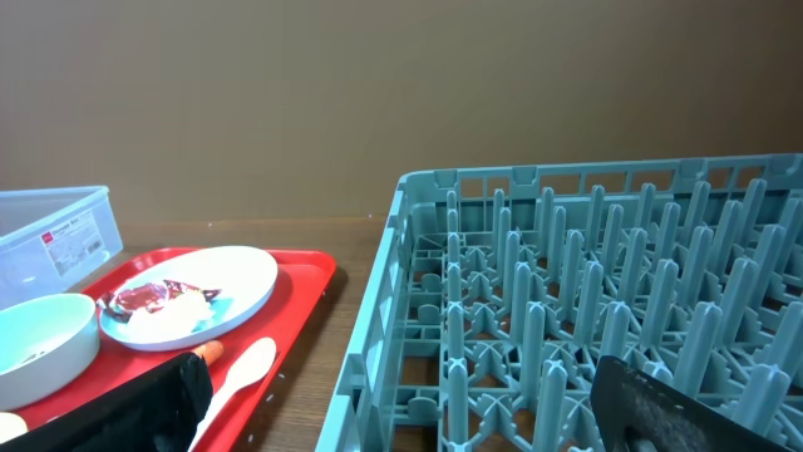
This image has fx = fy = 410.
Which way should a virtual pan shift the view, right or left, so that the spoon near (239, 369) drifts toward the centre? Left
Of left or right, which half of the picture lacks the spoon near (239, 369)? Right
